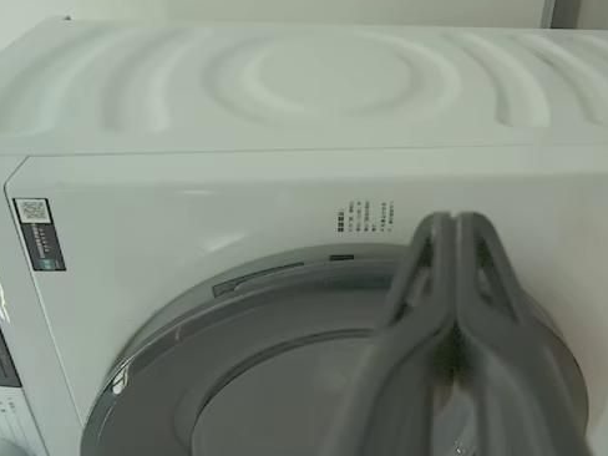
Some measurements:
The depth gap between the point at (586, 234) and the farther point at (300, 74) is 18 centimetres.
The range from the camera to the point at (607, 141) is 52 centimetres.
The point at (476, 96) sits 61 centimetres from the camera.
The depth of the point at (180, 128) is 55 centimetres.
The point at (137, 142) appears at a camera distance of 53 centimetres.
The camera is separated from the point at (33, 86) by 66 centimetres.
